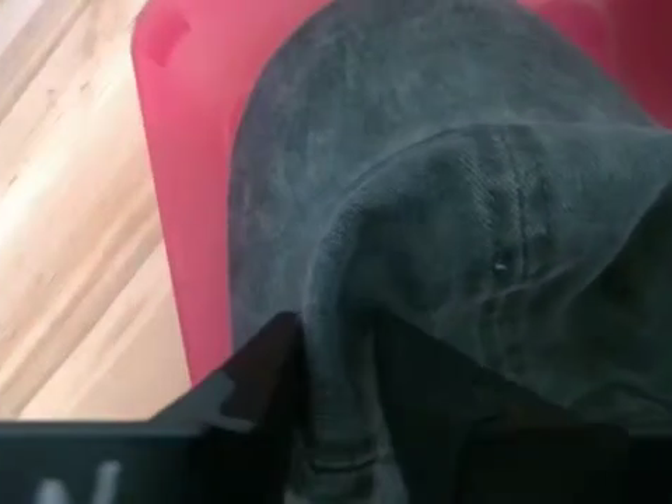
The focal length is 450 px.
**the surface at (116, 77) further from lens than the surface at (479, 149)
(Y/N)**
Y

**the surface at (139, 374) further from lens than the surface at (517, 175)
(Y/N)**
Y

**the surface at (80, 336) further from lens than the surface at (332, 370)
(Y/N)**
Y

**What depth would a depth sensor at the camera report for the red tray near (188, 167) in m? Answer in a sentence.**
Measured from the camera, the red tray near (188, 167) is 0.21 metres away.

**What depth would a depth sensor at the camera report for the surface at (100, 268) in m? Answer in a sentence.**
The distance from the camera to the surface at (100, 268) is 0.22 metres.

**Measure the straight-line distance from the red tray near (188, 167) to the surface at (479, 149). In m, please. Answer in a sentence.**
Taking depth into account, the red tray near (188, 167) and the surface at (479, 149) are 0.14 metres apart.

